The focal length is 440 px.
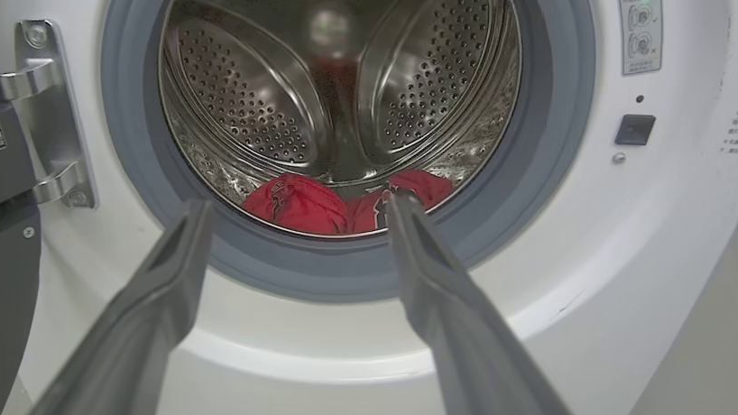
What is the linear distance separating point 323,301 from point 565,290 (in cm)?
20.4

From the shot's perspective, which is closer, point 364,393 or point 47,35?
point 47,35

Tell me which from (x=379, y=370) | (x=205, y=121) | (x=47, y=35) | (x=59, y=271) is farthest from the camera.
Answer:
(x=205, y=121)

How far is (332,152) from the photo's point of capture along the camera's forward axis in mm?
744

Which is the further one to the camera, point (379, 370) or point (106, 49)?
point (379, 370)

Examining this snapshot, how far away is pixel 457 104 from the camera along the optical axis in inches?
28.41

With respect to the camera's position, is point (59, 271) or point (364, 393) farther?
point (364, 393)

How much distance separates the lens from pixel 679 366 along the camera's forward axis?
79.3 centimetres

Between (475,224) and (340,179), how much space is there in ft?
1.332

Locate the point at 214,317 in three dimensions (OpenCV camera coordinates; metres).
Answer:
(-0.143, 0.102, 0.404)

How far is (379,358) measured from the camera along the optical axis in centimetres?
43.9

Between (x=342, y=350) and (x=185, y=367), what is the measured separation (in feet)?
0.487

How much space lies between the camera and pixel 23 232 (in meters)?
0.269

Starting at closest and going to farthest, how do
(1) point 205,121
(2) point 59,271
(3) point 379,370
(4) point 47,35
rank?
1. (4) point 47,35
2. (2) point 59,271
3. (3) point 379,370
4. (1) point 205,121

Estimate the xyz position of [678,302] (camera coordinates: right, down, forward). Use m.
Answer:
(0.254, 0.078, 0.406)

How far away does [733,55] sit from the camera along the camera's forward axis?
0.296 metres

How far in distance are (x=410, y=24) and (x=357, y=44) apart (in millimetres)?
81

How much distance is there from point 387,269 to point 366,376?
113 mm

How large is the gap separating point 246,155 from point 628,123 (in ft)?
1.815

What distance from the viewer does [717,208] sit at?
35.7 centimetres

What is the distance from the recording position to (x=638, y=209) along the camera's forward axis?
1.206ft

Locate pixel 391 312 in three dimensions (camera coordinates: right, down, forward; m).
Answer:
(0.018, 0.095, 0.418)

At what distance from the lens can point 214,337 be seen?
411mm
